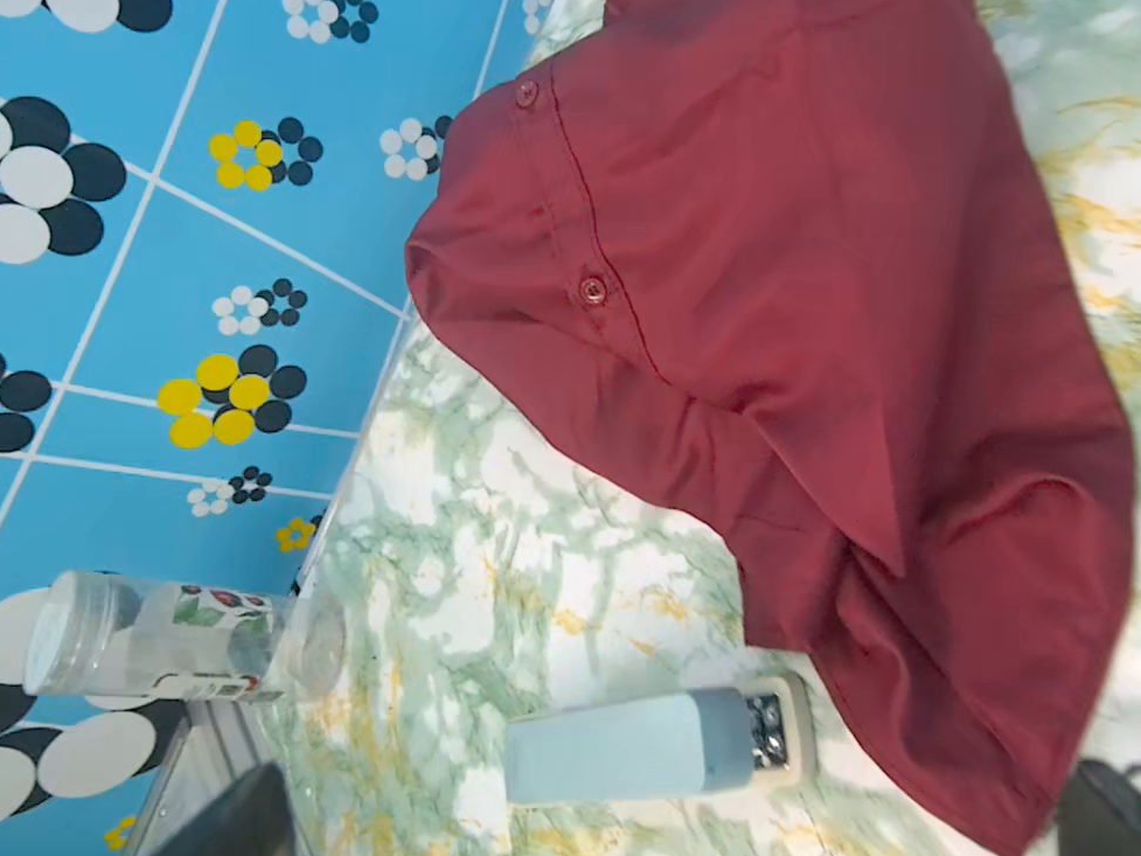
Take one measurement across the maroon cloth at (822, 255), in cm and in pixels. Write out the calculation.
Actual size ≈ 28.2 cm
Edge pixels: (596, 35), (1131, 555)
Size in the image = sqrt((1131 - 596)^2 + (555 - 35)^2) = 746 px
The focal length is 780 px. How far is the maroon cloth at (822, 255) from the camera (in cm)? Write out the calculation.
Distance = focal length * actual size / size in the image = 780 * 28.2 / 746 = 29.5 cm
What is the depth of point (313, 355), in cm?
64.1
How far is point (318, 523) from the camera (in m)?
0.70
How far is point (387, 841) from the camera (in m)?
0.48
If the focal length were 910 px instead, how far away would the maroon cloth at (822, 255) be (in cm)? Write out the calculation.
Distance = focal length * actual size / size in the image = 910 * 28.2 / 746 = 34.4 cm
